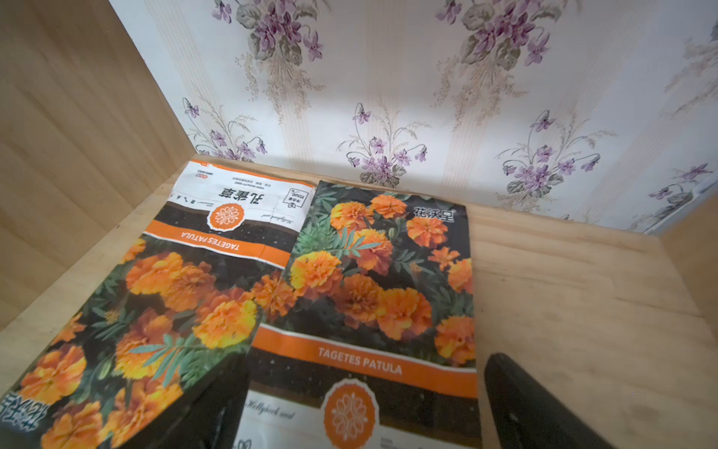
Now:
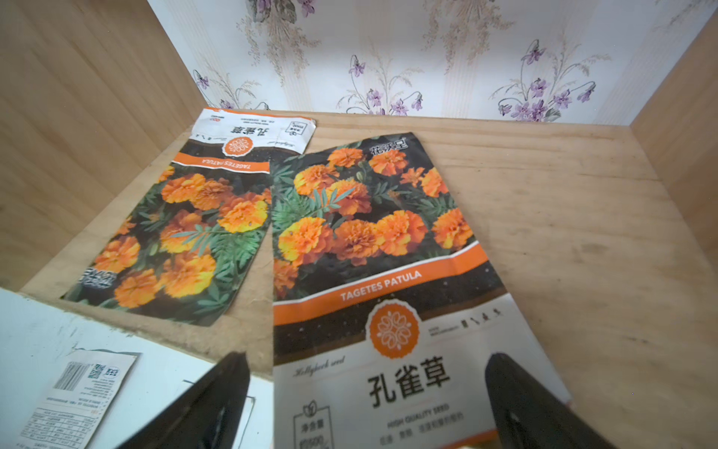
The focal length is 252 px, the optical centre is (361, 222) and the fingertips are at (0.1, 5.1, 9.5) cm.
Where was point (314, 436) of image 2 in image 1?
out of view
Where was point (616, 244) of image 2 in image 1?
[669, 409]
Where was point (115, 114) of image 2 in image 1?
[78, 172]
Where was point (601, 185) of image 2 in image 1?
[639, 316]
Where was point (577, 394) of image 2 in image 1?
out of view
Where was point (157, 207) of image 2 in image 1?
[117, 299]
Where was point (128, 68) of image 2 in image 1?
[100, 117]
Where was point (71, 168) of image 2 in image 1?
[10, 244]
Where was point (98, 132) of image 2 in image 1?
[53, 196]
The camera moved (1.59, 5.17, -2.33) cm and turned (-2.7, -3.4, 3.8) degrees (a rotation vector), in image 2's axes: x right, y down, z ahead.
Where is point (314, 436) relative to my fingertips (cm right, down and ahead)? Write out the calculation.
Same point in image 1: out of view, so can't triangulate
Depth ≈ 9.7 cm
Right of the camera ≈ -1.8 cm
Down from the camera ≈ 7.7 cm
From the fingertips = (right, down, depth) - fingertips = (-1.8, 7.7, 9.7) - (0.1, 5.1, 9.5) = (-1.9, 2.6, 0.2) cm
Would closing now pinch that exact spot? no
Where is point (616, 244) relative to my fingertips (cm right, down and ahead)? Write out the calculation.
Same point in image 1: (669, 409)
Lens distortion: small
With the camera's turn undone = (669, 409) rotated by (2.7, 3.4, -3.8) degrees = (710, 383)
Shift in y = 383 - 244 = 139 px
Pixels from centre = 383 - 222 = 161 px
Depth = (focal length * move down - pixels from centre * move ahead) / shift = (252 * 5.17 - 161 * (-2.33)) / 139 = (1302.84 - (-375.13)) / 139 = 1677.97 / 139 = 12.1 cm
Right of the camera = (x - centre x) * depth / focal length = (616 - 361) * 12.1 / 252 = 12.2 cm
Down from the camera = (y - centre y) * depth / focal length = (244 - 222) * 12.1 / 252 = 1.1 cm
From the fingertips = (right, down, depth) - fingertips = (12.2, 1.1, 12.1) - (0.1, 5.1, 9.5) = (12.1, -4.0, 2.6) cm
Would closing now pinch that exact spot? no
